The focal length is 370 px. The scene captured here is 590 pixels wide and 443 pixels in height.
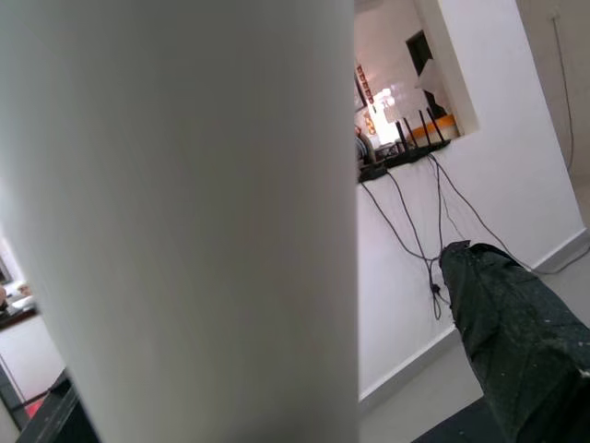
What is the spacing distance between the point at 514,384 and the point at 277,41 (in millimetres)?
68

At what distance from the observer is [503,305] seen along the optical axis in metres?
0.07

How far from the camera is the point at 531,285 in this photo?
2.92 inches

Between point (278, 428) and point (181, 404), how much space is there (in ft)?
0.04

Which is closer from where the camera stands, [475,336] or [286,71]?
[286,71]

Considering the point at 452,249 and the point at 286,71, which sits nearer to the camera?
the point at 286,71

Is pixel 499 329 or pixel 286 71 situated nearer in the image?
pixel 286 71

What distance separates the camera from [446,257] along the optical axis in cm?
10.2

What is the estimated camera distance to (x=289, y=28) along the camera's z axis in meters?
0.04

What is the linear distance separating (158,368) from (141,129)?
0.03 metres

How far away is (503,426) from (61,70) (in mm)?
92

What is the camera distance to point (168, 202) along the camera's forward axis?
41 mm

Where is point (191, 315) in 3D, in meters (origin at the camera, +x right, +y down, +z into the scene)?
(-0.013, 0.012, 0.045)

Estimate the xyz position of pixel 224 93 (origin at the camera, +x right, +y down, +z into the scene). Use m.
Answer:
(-0.008, -0.013, 0.040)

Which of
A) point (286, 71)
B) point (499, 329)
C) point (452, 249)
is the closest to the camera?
point (286, 71)

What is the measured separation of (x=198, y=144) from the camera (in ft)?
0.13

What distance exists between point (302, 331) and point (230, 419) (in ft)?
0.05

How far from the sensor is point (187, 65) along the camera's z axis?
3.8 cm

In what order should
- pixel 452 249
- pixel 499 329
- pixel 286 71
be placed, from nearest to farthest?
pixel 286 71 < pixel 499 329 < pixel 452 249

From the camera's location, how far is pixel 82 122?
0.169ft

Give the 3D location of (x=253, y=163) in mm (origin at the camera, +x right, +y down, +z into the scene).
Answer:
(-5, -6, 43)

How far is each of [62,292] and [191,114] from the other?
1.16 inches

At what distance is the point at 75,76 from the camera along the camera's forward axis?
4.9 centimetres
